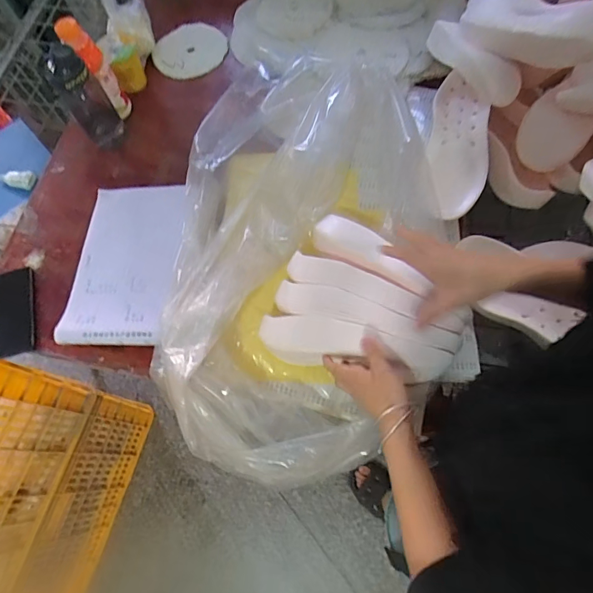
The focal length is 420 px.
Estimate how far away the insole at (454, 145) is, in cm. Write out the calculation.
Opposite edges: (453, 69), (448, 220)
Real size ≈ 27.1 cm
Size in pixels = √((453 - 448)² + (220 - 69)²) = 151 px
Distance = focal length · real size / size in pixels = 420 · 27.1 / 151 = 75.4 cm
